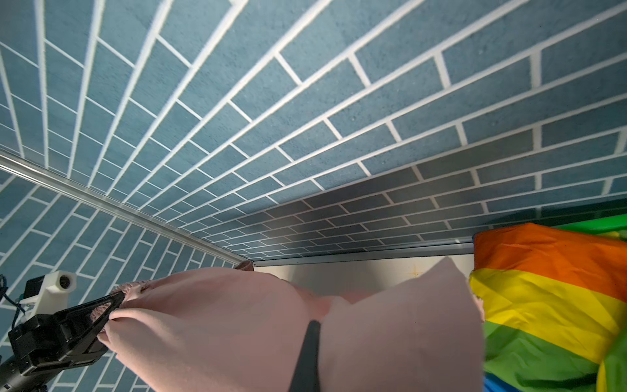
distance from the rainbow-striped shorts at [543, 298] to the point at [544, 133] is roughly 0.181 metres
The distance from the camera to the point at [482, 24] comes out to 0.166 metres.
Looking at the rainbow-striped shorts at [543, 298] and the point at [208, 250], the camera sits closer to the rainbow-striped shorts at [543, 298].
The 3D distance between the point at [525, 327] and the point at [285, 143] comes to 0.369 metres.
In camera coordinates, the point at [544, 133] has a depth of 0.230 metres.
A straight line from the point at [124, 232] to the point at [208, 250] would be 0.248 metres long.
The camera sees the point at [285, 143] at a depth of 0.318 metres.
